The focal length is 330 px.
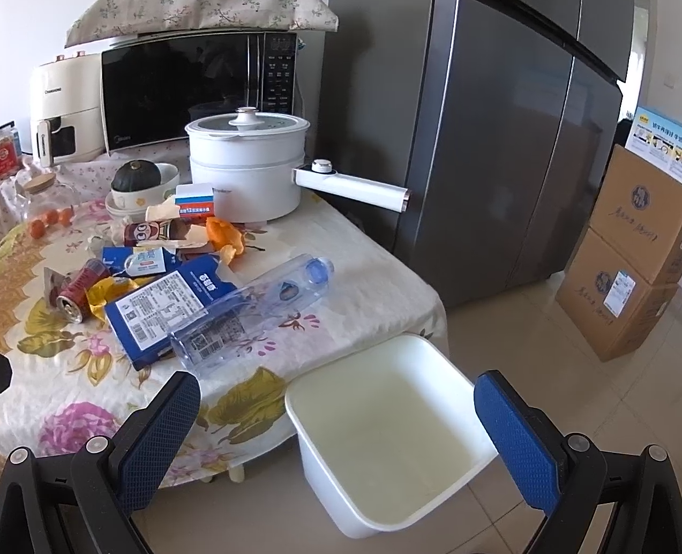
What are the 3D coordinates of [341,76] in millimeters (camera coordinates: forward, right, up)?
(810, 1, 566)

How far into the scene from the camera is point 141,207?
0.528 m

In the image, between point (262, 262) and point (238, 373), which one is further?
point (262, 262)

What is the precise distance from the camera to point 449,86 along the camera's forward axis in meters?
0.480

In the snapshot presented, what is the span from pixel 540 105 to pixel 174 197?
2.548 feet

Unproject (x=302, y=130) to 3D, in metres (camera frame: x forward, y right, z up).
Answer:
(0.534, -0.066, 0.255)

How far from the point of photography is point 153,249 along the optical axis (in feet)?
1.430

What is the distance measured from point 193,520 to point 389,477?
348 millimetres

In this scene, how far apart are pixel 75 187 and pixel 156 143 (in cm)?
24.0

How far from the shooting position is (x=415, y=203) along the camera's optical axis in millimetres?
638

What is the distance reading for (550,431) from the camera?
0.069 meters

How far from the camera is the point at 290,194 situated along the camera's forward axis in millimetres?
593

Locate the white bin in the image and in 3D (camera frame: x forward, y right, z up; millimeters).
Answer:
[307,398], at (403, -43, -156)

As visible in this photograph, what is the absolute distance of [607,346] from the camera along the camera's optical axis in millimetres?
767

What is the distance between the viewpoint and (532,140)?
0.632 m

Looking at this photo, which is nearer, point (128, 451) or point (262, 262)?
point (128, 451)

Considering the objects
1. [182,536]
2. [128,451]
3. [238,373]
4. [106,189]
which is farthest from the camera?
[106,189]

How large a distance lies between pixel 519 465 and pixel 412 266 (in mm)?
643
